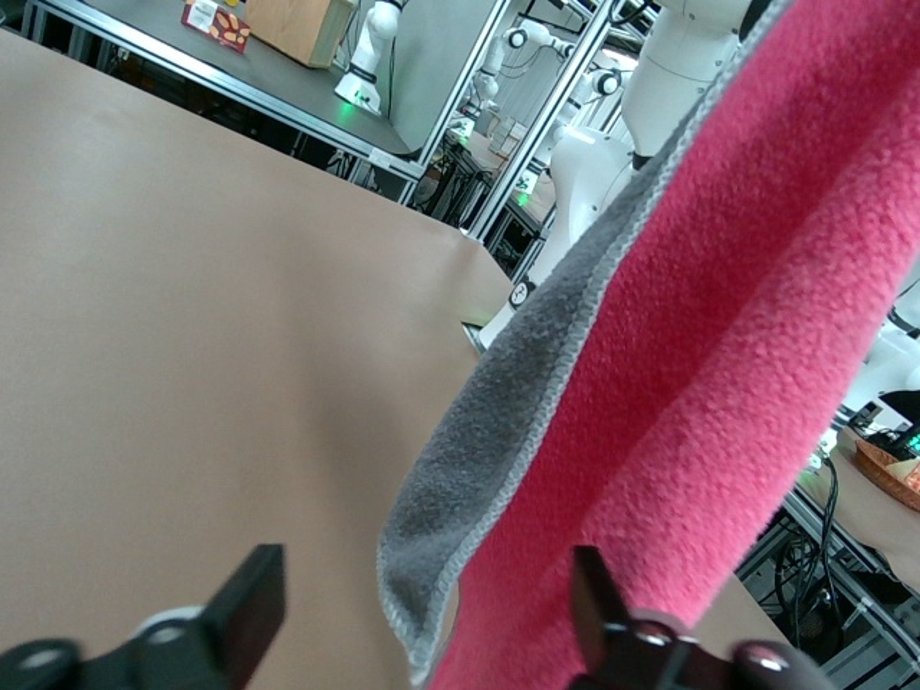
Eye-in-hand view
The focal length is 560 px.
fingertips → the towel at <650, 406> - 8 cm.
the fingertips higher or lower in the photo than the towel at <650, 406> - Lower.
